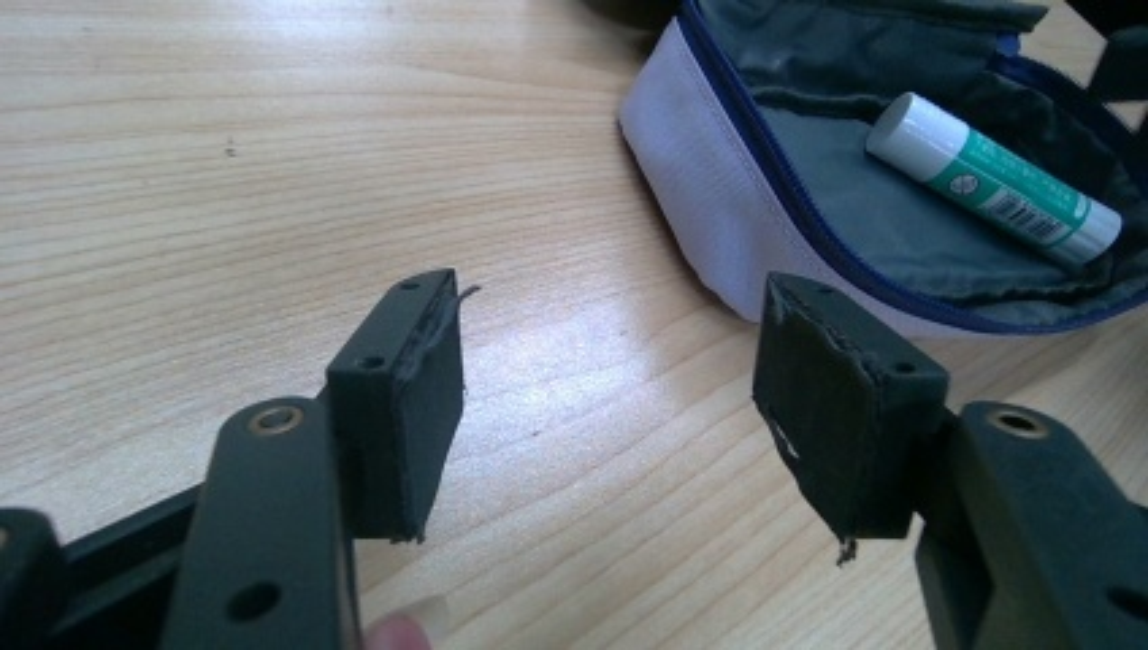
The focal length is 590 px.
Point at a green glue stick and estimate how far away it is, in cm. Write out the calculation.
Position in the image: (921, 142)
Endpoints: (882, 117), (1107, 248)
Apparent size = √((1107 - 882)² + (248 - 117)²) = 260 px
Actual size ≈ 10.0 cm
Distance from the camera = focal length × actual size / apparent size = 590 × 10.0 / 260 = 22.7 cm
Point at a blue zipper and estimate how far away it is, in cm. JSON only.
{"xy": [902, 299], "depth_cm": 14.4}
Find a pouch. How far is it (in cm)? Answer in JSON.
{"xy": [770, 77], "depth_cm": 22.9}
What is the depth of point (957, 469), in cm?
6.7
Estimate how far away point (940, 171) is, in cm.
22.5
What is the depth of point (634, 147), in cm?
18.8
